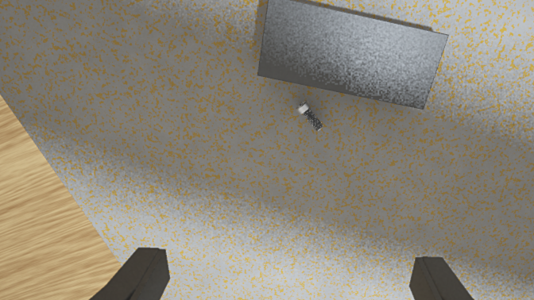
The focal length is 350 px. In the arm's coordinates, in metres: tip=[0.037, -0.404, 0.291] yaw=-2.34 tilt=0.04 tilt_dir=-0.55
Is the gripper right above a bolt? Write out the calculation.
Bolt: pixel (309, 115)
Going straight down, the gripper lands at: (298, 110)
Gap right in the picture ≈ 0.011 m
Gap up in the picture ≈ -0.006 m
Picture right, in the arm's axes = (cos(yaw), sin(yaw)) = (cos(-2.34), sin(-2.34)) = (-0.696, -0.718)
Picture up, in the arm's axes = (-sin(yaw), cos(yaw)) = (0.718, -0.696)
Move = gap right × picture right + gap up × picture up = 0.011 × (-0.696, -0.718) + (-0.006) × (0.718, -0.696) = (-0.012, -0.004) m
New position = tip + move = (0.037, -0.404) + (-0.012, -0.004) = (0.025, -0.408) m
Length of the move = √((-0.012)² + (-0.004)²) = 0.013 m
Lined up (within 0.02 m)? 0.013 < 0.02, so yes
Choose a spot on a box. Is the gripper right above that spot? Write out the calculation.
Box: pixel (349, 52)
Going straight down, the gripper lands at: (298, 110)
Gap right in the picture ≈ 0.043 m
Gap up in the picture ≈ 0.057 m
Picture right, in the arm's axes = (cos(yaw), sin(yaw)) = (cos(-2.34), sin(-2.34)) = (-0.696, -0.718)
Picture up, in the arm's axes = (-sin(yaw), cos(yaw)) = (0.718, -0.696)
Move = gap right × picture right + gap up × picture up = 0.043 × (-0.696, -0.718) + 0.057 × (0.718, -0.696) = (0.011, -0.071) m
New position = tip + move = (0.037, -0.404) + (0.011, -0.071) = (0.048, -0.475) m
Length of the move = √(0.011² + (-0.071)²) = 0.072 m
Lined up (within 0.02 m)? 0.072 ≥ 0.02, so no
